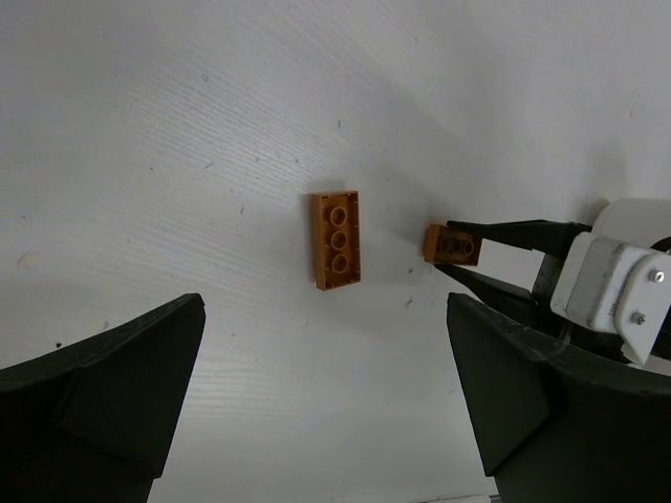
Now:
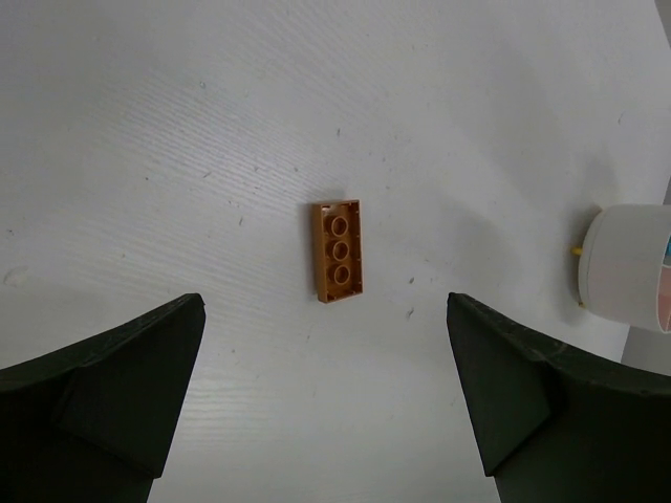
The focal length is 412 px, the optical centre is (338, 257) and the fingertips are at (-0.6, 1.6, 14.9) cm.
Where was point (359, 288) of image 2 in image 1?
[357, 277]
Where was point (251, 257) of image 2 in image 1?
[251, 245]
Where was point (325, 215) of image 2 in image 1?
[324, 205]
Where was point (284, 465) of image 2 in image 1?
[283, 445]
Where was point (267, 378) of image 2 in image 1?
[266, 361]
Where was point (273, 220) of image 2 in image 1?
[273, 209]
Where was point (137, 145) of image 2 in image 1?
[142, 136]
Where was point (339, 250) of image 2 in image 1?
[337, 239]
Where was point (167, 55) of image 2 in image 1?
[171, 49]
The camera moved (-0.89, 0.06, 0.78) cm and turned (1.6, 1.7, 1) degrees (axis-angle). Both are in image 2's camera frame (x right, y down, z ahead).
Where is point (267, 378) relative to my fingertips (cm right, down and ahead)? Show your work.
In image 1: (266, 361)
Lens distortion: small
Corrected for the turn = (266, 361) rotated by (-1.6, -1.7, -1) degrees = (255, 375)
Parallax in x = 255 − 267 = -12 px
Pixels from centre = 255 − 338 = -83 px
Depth = (focal length × move right − pixels from centre × move ahead) / parallax = (412 × (-0.89) − (-83) × 0.78) / (-12) = (-366.68 − (-64.74)) / (-12) = -301.94 / (-12) = 25.2 cm
Right of the camera = (x − centre x) × depth / focal length = (267 − 338) × 25.2 / 412 = -4.3 cm
Down from the camera = (y − centre y) × depth / focal length = (378 − 257) × 25.2 / 412 = 7.4 cm
Offset = (right, down, depth) − fingertips = (-4.3, 7.4, 25.2) − (-0.6, 1.6, 14.9) = (-3.7, 5.8, 10.3) cm
If I closed now, would that point be between the fingertips? no
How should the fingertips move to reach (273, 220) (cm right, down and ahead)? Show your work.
In image 1: (273, 209)
Lens distortion: small
Corrected for the turn = (273, 209) rotated by (-1.6, -1.7, -1) degrees = (260, 222)
Parallax in x = 260 − 273 = -13 px
Pixels from centre = 260 − 338 = -78 px
Depth = (focal length × move right − pixels from centre × move ahead) / parallax = (412 × (-0.89) − (-78) × 0.78) / (-13) = (-366.68 − (-60.84)) / (-13) = -305.84 / (-13) = 23.5 cm
Right of the camera = (x − centre x) × depth / focal length = (273 − 338) × 23.5 / 412 = -3.7 cm
Down from the camera = (y − centre y) × depth / focal length = (220 − 257) × 23.5 / 412 = -2.1 cm
Offset = (right, down, depth) − fingertips = (-3.7, -2.1, 23.5) − (-0.6, 1.6, 14.9) = (-3.1, -3.7, 8.6) cm
If I closed now, would that point be between the fingertips? no
